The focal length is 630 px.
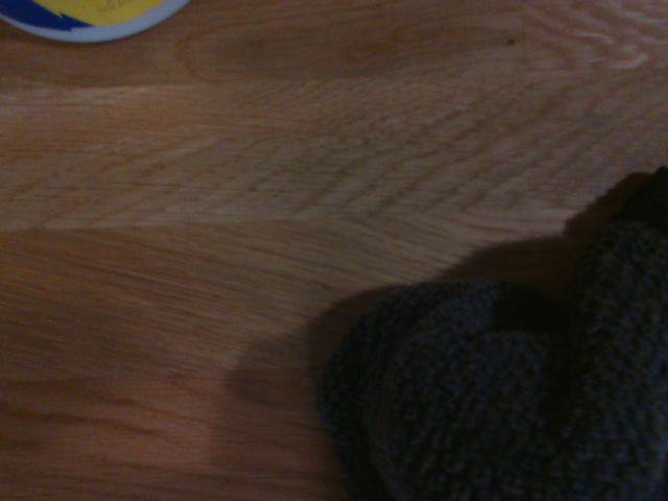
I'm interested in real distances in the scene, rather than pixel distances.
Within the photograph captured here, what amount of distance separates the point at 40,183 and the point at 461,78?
152 mm

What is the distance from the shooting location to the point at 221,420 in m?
0.209

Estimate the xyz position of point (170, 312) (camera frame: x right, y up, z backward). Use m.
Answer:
(-0.056, -0.023, -0.214)

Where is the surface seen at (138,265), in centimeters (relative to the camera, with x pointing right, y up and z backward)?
(-6.7, -0.7, -21.7)

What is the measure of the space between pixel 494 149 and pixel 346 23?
0.071 m

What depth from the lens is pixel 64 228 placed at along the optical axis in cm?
21.8

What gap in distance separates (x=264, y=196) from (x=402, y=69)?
2.68 inches

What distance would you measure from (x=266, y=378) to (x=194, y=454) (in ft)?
0.109

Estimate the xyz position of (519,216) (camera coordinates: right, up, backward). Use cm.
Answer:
(6.4, 1.0, -22.1)

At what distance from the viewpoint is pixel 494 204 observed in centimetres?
22.1

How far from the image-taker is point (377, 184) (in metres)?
0.222

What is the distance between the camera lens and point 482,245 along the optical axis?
0.219 m

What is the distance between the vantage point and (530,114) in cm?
22.7

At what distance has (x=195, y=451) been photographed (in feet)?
0.681

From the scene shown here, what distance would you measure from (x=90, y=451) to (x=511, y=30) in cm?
20.6

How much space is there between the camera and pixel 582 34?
0.761 feet

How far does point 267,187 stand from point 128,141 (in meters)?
0.051

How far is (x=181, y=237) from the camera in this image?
21.8 cm
